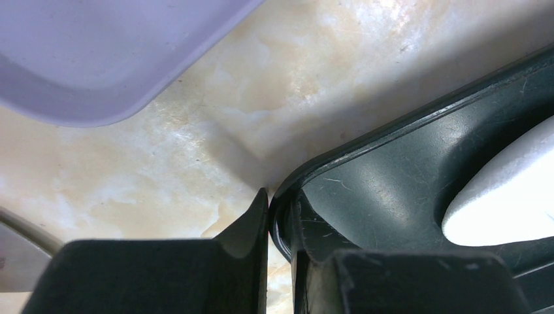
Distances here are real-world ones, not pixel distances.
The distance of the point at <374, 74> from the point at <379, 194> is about 7.0 cm.
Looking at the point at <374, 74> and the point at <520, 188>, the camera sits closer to the point at <374, 74>.
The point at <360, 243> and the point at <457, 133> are 8.8 cm apart.
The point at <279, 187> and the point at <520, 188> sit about 12.9 cm from each other.
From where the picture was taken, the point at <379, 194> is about 16.1 cm away.
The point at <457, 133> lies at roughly 14.4 cm from the camera.
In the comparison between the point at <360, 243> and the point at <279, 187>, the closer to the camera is the point at <279, 187>.
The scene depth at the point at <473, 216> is 16.5 cm.
